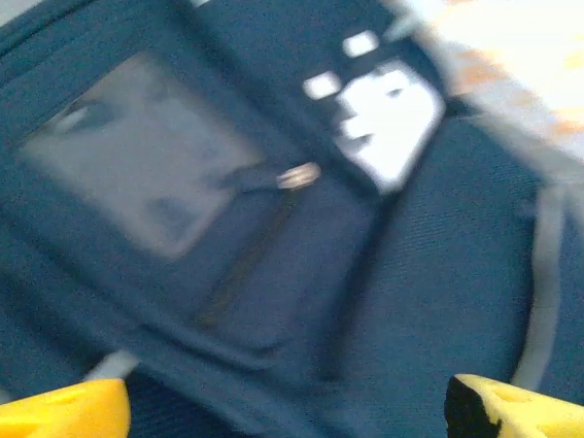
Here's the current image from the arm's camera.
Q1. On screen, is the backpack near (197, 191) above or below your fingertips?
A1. Above.

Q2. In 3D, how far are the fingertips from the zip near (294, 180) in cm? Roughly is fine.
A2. 15 cm.

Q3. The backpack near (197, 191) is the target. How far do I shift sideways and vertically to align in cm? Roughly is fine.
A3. Left by 5 cm, up by 1 cm.

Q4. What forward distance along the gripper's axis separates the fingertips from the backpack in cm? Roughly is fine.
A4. 13 cm.

